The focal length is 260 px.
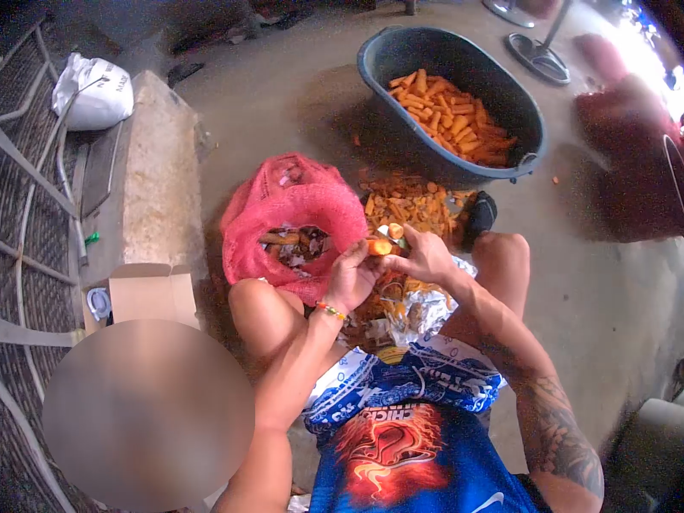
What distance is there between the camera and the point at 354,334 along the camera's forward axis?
2.753 feet

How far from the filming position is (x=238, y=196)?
0.743 metres

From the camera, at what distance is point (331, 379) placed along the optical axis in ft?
1.515

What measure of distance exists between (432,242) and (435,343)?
0.221 metres

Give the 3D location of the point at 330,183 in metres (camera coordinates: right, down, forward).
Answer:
(-0.032, -0.213, 0.741)

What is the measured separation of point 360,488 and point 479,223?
0.913 meters

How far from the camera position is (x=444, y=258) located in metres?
0.438

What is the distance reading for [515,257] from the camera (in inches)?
16.24

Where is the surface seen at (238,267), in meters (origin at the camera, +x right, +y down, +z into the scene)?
(-0.308, 0.029, 0.738)

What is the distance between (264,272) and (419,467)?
64.3 cm

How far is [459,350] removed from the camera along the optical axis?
1.474 ft

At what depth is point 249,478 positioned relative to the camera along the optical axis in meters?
0.221

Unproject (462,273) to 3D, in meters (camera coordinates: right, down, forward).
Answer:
(0.212, 0.028, 0.426)

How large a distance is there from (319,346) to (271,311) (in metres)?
0.109

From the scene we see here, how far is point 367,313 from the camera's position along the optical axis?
2.689ft

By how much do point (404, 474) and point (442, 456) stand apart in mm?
82

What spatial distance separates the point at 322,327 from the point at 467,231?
27.68 inches

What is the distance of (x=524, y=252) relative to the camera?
404 millimetres
